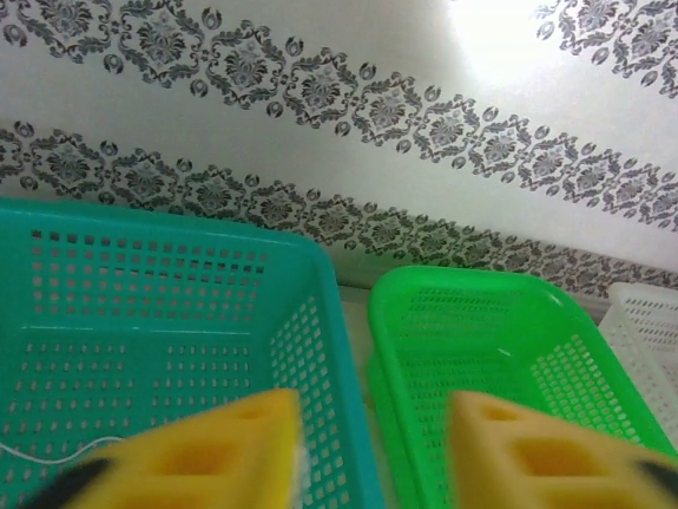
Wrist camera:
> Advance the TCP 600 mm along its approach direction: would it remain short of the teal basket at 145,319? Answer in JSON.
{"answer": false}
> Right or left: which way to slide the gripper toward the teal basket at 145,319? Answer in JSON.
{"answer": "left"}
